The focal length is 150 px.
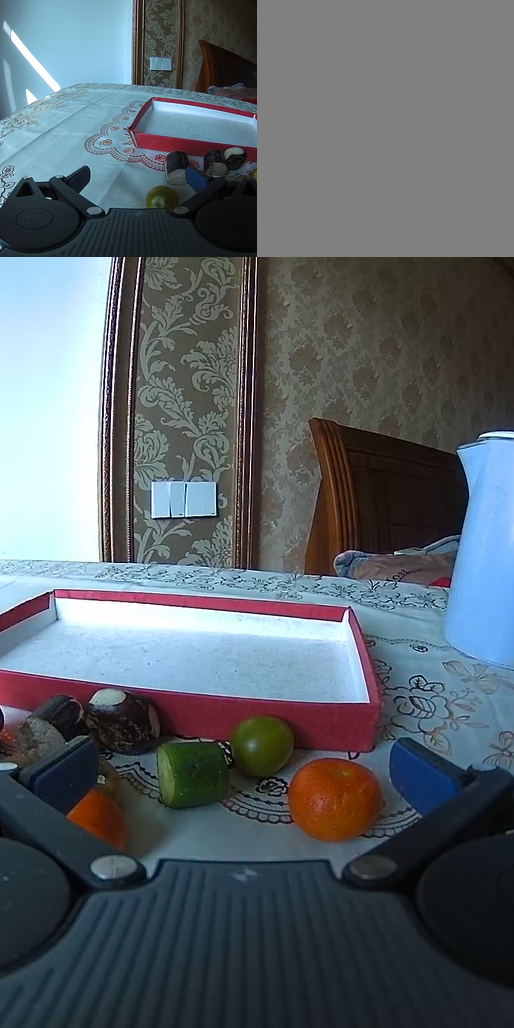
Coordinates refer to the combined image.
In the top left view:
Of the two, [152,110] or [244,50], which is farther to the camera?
[244,50]

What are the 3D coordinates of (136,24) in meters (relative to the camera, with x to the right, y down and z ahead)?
(0.036, -0.640, 0.749)

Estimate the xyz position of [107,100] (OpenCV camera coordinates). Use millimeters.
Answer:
(-68, -92, 478)

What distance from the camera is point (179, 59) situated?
3.205ft

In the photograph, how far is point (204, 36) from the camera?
3.378ft

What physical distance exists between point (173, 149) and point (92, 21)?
0.892 metres

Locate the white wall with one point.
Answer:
[60,43]

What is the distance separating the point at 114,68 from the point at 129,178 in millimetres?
842

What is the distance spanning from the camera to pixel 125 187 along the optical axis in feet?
0.573

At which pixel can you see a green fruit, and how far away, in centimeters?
(161, 196), 13.1 centimeters

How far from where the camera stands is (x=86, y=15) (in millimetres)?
681

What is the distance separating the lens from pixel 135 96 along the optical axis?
0.523m

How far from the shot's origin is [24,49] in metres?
0.630

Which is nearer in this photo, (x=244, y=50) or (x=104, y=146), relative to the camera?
(x=104, y=146)

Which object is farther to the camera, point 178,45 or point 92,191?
point 178,45

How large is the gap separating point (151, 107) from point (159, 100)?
3.3cm

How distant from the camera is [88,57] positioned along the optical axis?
0.815 m

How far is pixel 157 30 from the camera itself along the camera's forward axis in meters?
0.822

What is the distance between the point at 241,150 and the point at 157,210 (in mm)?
188
